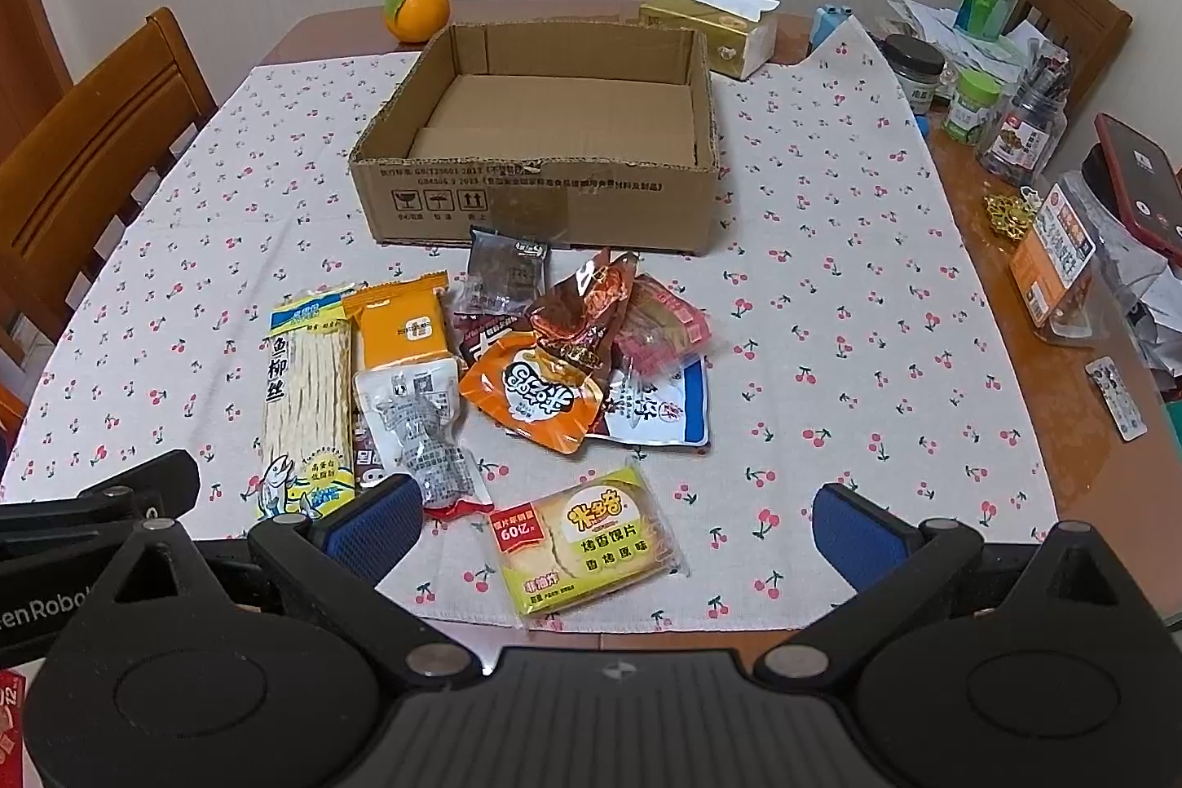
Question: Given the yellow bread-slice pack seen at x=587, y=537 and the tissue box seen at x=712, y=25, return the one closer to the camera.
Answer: Should be the yellow bread-slice pack.

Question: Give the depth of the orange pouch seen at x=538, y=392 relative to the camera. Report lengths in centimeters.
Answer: Looks like 34.9 centimeters.

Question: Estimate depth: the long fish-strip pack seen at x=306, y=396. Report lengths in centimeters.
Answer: 34.3 centimeters.

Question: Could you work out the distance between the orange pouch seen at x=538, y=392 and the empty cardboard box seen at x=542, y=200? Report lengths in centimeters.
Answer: About 13.5 centimeters apart.

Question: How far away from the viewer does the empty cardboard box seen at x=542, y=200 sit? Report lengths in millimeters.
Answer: That's 400 millimeters.

